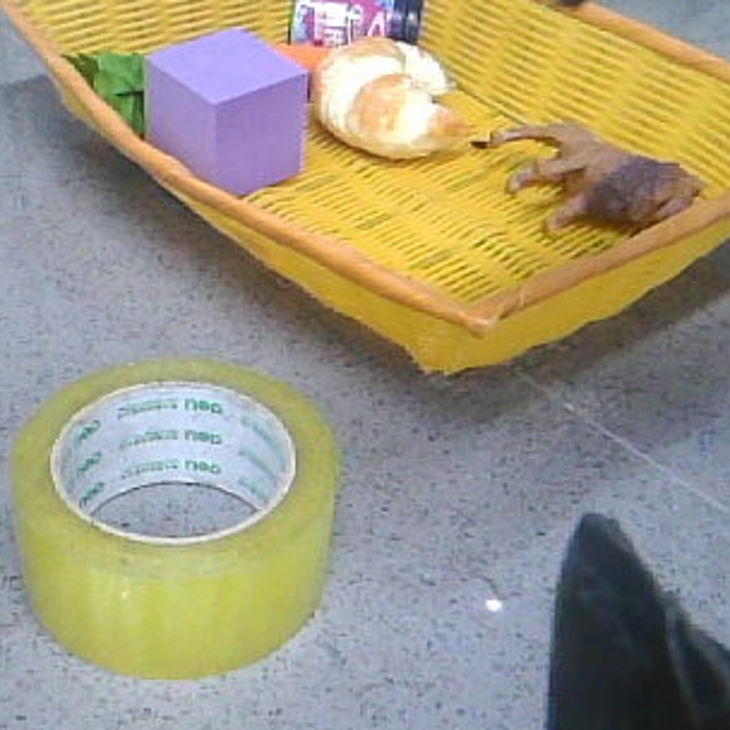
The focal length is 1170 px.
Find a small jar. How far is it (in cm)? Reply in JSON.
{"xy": [334, 13], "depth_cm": 70.1}
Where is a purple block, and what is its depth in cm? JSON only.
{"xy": [222, 92], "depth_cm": 56.8}
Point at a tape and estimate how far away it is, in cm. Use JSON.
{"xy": [164, 606], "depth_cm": 36.2}
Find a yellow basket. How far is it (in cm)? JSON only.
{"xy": [419, 248], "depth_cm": 57.5}
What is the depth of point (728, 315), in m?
0.555
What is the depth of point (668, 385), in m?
0.513
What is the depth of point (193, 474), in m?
0.454
